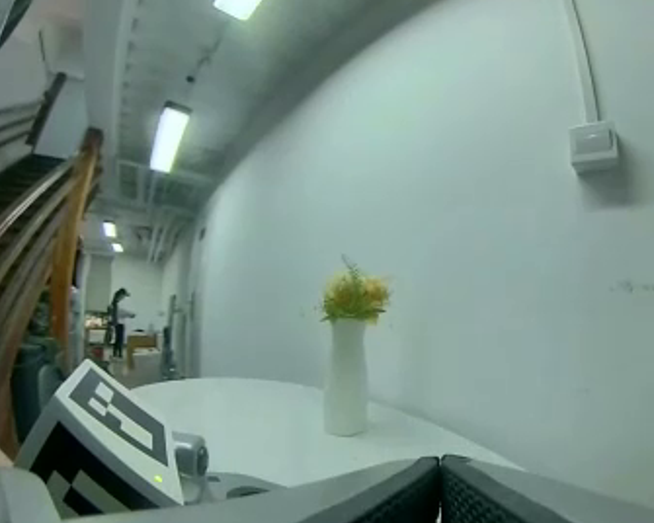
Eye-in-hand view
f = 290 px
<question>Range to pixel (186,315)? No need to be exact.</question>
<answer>About 349 centimetres.</answer>
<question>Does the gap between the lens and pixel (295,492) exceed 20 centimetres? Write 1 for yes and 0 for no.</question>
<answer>0</answer>
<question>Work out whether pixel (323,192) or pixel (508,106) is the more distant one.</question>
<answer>Pixel (323,192).</answer>
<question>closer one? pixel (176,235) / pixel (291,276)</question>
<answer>Pixel (291,276).</answer>
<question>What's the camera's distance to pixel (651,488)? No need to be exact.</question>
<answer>About 17 centimetres.</answer>
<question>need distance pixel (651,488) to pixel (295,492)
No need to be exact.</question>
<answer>About 55 centimetres.</answer>
